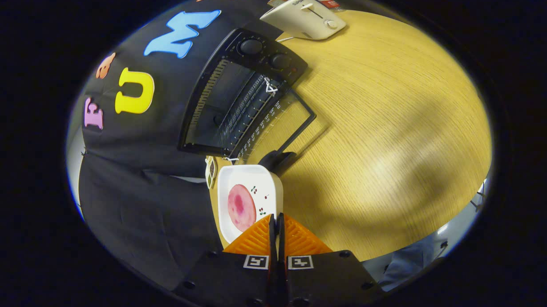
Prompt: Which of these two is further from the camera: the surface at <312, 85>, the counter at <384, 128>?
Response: surface at <312, 85>

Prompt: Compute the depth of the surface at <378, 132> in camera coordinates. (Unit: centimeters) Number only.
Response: 15.3

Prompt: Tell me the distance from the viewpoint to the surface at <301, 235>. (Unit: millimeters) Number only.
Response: 94

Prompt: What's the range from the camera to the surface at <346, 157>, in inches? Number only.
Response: 7.3

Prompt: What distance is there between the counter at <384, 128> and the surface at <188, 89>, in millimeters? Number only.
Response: 788

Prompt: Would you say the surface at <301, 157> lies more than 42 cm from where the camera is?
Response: no

